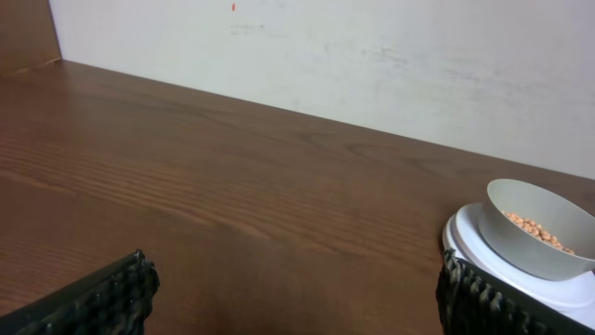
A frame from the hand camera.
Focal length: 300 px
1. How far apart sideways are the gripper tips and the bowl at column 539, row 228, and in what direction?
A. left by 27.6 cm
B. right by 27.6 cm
B. right by 27.6 cm
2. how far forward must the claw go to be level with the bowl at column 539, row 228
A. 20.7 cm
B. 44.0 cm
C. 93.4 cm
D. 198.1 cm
A. 20.7 cm
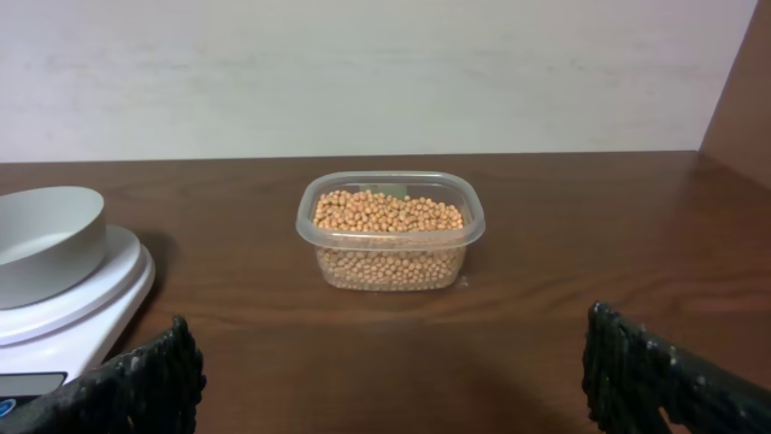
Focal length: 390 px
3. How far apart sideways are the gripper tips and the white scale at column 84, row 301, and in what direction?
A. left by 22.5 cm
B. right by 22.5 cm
A. left by 22.5 cm
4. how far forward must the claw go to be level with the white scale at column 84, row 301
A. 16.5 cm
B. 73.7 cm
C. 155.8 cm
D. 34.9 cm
A. 16.5 cm
